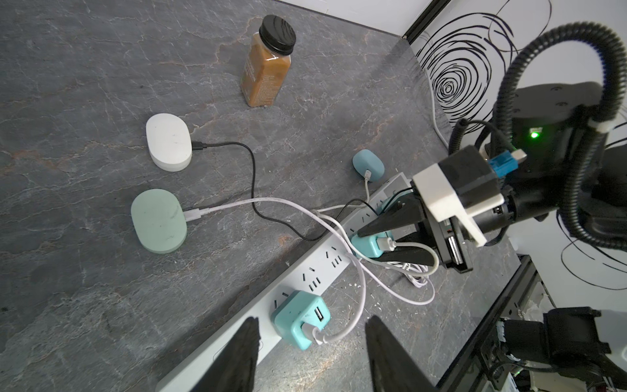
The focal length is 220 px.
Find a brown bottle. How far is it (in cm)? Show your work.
Pixel: (268, 61)
Edge pixels: (248, 57), (289, 67)
Size in the image = sqrt((289 - 248)^2 + (67 - 57)^2) = 42 px
Real size: about 5.4 cm
Depth = focal length * real size / size in the image = 220 * 5.4 / 42 = 28.3 cm
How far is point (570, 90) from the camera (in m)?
0.190
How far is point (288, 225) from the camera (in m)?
0.299
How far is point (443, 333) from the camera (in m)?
0.372
